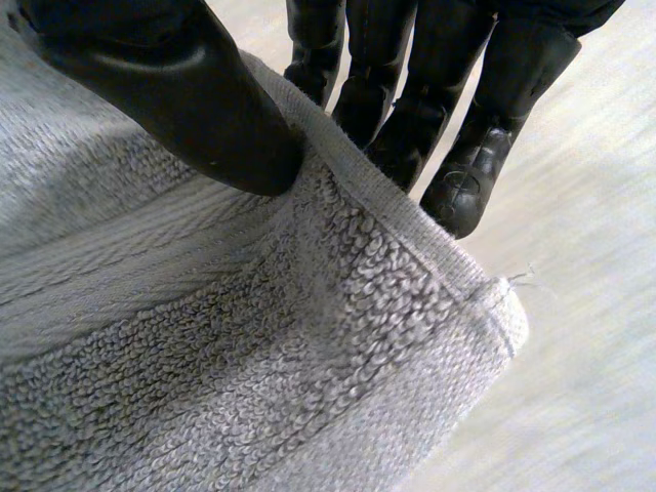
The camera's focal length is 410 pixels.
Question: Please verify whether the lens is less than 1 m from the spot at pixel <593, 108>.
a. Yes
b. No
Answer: a

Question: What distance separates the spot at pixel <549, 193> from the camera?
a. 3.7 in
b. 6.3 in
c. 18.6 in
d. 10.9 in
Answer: c

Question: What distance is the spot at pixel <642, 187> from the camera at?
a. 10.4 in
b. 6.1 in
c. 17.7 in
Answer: c

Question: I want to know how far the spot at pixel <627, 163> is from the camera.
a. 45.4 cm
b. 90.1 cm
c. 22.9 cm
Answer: a

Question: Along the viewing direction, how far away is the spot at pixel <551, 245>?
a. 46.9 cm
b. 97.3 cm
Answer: a

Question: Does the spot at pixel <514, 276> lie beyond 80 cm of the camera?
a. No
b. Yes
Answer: a

